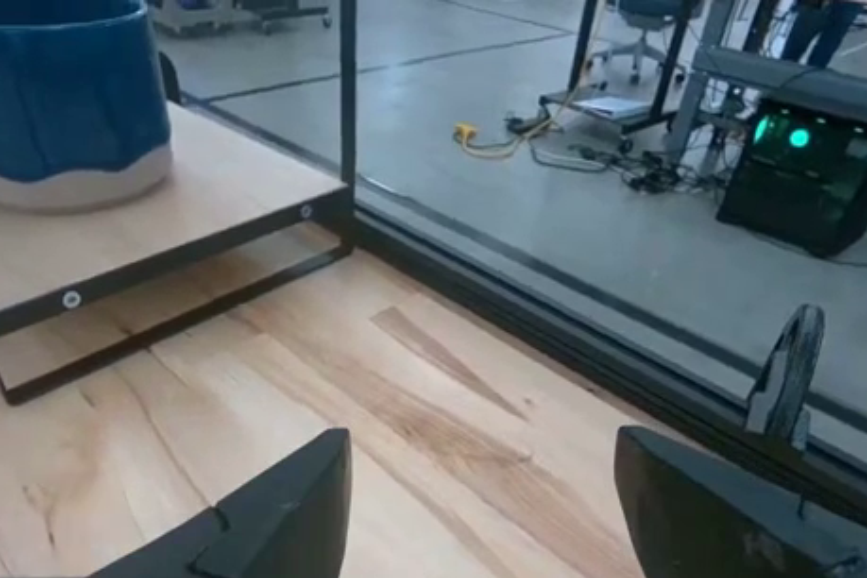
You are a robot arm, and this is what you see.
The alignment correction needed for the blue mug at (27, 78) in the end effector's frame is 19 centimetres left and 7 centimetres up.
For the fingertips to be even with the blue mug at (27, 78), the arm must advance 20 centimetres.
